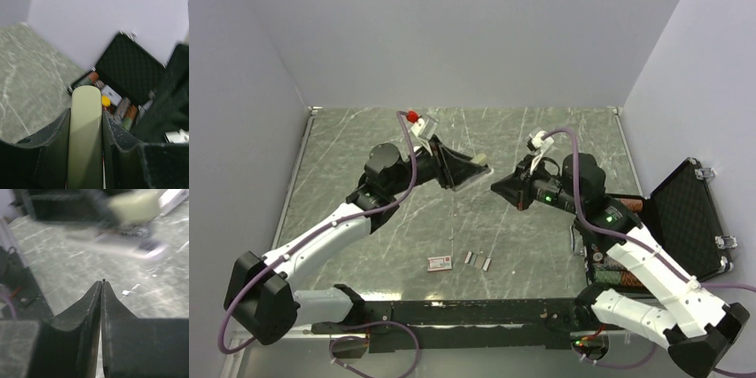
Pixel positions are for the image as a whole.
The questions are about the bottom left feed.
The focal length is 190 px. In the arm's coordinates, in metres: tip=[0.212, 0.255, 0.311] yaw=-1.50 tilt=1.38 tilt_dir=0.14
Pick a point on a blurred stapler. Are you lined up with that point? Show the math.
Blurred stapler: at (132, 208)
Where the gripper would land if lowered vertically: (154, 336)
Gap right in the picture ≈ 0.033 m (measured parallel to the ground, though from here the point appears left of the landing spot)
Gap up in the picture ≈ 0.044 m
Picture right, in the arm's axes = (cos(yaw), sin(yaw)) = (cos(-1.50), sin(-1.50)) = (0.071, -0.997)
Picture up, in the arm's axes = (-sin(yaw), cos(yaw)) = (0.997, 0.071)
Move = gap right × picture right + gap up × picture up = 0.033 × (0.071, -0.997) + 0.044 × (0.997, 0.071) = (0.046, -0.030) m
Target = tip + move = (0.212, 0.255) + (0.046, -0.030) = (0.258, 0.225) m
Distance to move = √(0.046² + (-0.030)²) = 0.055 m
Lined up (within 0.02 m)? 0.055 ≥ 0.02, so no
